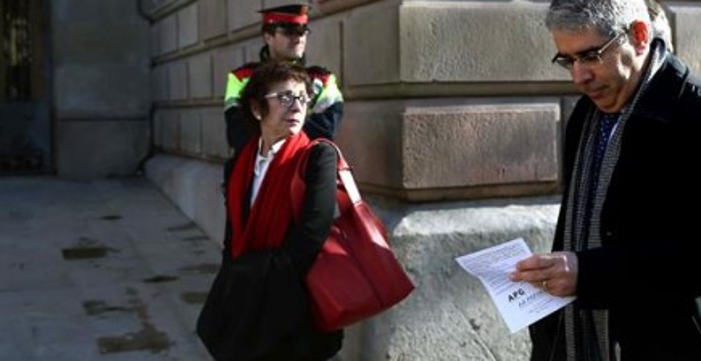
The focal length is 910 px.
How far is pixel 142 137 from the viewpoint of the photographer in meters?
12.4

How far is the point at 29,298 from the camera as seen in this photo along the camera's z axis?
621cm

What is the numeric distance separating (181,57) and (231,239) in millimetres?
7263

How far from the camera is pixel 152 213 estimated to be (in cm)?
981

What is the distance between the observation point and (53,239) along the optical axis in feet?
27.5

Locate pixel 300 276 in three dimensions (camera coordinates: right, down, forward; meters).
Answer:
(-0.18, 0.34, 3.21)

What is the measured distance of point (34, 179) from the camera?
39.8ft

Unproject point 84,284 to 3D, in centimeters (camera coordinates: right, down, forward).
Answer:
(-196, 77, 666)

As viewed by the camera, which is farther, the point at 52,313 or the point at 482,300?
the point at 52,313

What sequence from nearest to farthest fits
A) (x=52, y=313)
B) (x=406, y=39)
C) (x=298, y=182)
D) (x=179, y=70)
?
(x=298, y=182), (x=406, y=39), (x=52, y=313), (x=179, y=70)

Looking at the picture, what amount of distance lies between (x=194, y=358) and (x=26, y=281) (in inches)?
91.1

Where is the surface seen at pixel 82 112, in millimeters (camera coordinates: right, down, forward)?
(-3629, -927, 12189)

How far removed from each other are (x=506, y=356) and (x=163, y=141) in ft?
25.6

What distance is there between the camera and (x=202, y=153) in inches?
368

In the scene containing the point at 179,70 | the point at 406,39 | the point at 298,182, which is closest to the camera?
the point at 298,182

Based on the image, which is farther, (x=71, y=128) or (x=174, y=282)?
(x=71, y=128)

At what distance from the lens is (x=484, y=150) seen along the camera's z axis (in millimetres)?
4774

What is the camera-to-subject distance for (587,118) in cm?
238

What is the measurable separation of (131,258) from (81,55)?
540 cm

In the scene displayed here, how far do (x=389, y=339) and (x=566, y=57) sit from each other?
263 centimetres

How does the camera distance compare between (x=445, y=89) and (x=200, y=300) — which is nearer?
(x=445, y=89)

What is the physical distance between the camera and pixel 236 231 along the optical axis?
3374 mm

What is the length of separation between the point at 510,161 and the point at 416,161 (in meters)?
0.54
